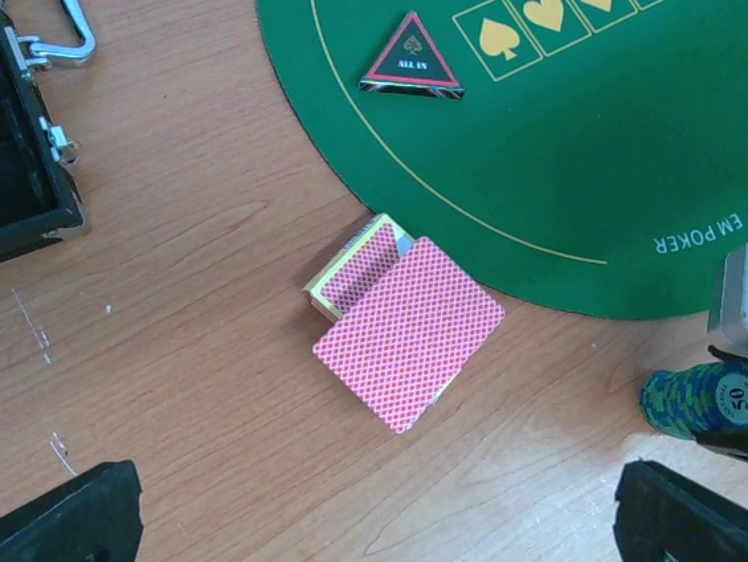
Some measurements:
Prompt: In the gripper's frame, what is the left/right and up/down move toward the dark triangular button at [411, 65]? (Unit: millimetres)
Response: Right: 20 millimetres; up: 73 millimetres

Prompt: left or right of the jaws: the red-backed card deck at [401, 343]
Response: Right

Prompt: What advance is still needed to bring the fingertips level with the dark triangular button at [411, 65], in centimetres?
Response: 29.2 centimetres

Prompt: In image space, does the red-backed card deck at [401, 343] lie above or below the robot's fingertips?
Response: Above

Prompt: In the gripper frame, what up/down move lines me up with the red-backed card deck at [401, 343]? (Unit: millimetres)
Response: Down: 60 millimetres

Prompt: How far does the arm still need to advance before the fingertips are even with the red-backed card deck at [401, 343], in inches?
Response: 6.6 inches

